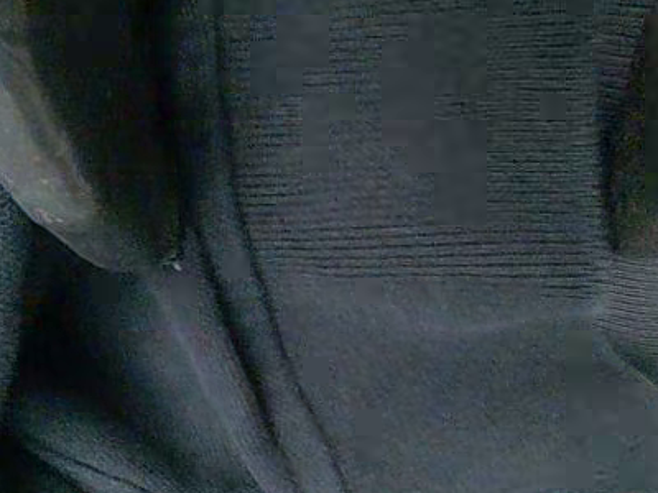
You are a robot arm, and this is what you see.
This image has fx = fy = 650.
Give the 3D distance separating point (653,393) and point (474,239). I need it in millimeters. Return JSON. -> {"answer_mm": 46}
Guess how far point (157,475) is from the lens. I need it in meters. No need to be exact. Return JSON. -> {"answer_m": 0.11}
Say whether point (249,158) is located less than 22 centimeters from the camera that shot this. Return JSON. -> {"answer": true}
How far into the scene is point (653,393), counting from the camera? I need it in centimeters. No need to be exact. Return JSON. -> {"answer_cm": 11}
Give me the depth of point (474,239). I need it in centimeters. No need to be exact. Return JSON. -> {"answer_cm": 9}
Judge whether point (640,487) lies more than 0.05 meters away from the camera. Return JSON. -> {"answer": true}
